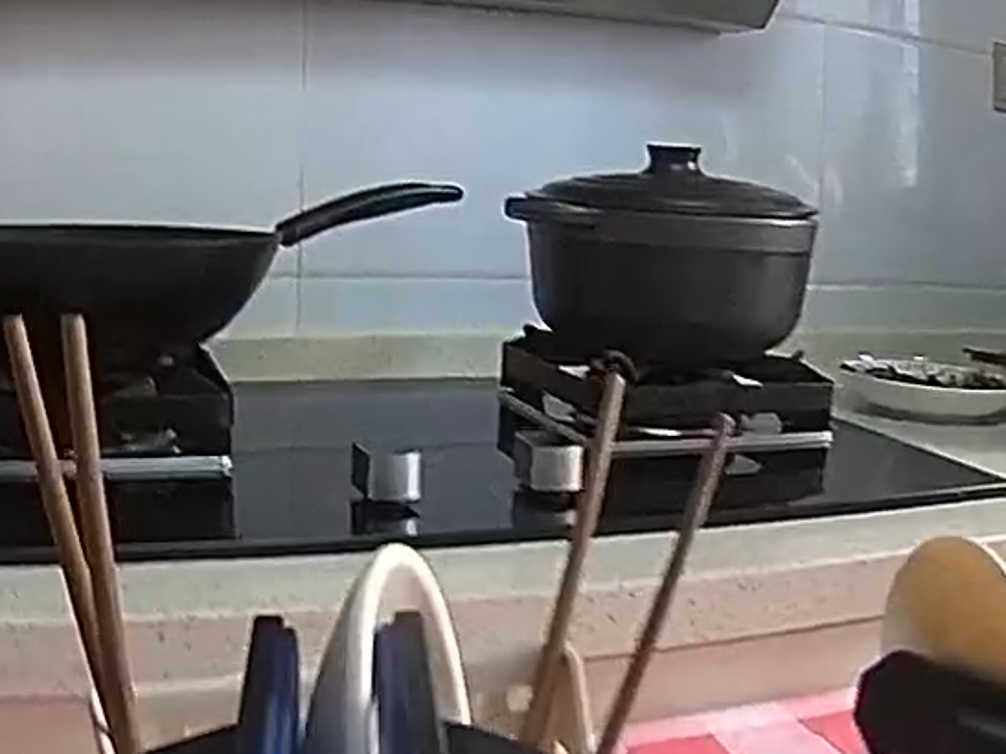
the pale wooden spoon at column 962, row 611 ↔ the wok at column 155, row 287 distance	0.585 metres
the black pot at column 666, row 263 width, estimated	0.215 metres
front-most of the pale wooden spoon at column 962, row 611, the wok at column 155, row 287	the pale wooden spoon
